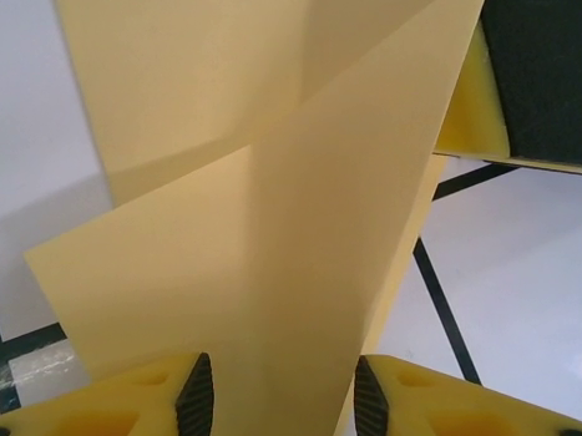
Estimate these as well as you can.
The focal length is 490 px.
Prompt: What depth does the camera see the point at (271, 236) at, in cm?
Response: 11.9 centimeters

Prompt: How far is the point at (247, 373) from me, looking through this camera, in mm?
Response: 114 millimeters

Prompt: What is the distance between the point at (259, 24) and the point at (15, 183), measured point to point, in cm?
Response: 7.2 centimeters

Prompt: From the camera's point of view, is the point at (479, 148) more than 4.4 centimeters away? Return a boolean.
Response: true

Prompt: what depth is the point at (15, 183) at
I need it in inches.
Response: 4.2 inches

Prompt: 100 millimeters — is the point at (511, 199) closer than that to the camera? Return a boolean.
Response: false

